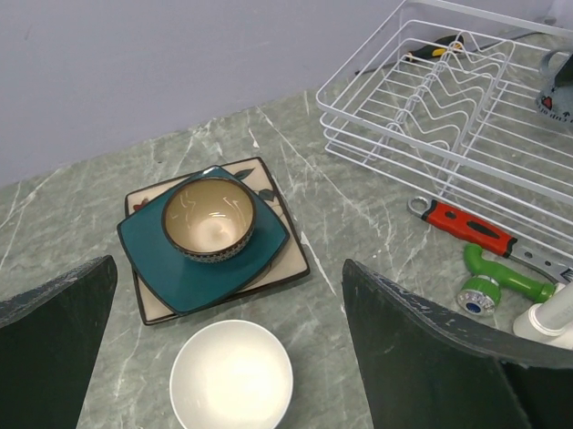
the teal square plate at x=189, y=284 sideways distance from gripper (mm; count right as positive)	-60
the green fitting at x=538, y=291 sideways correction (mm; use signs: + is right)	+327
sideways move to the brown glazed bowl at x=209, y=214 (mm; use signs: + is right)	-41
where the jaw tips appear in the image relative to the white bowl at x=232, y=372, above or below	above
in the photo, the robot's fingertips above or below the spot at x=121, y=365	above
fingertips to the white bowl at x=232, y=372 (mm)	300
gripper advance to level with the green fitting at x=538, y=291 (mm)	132
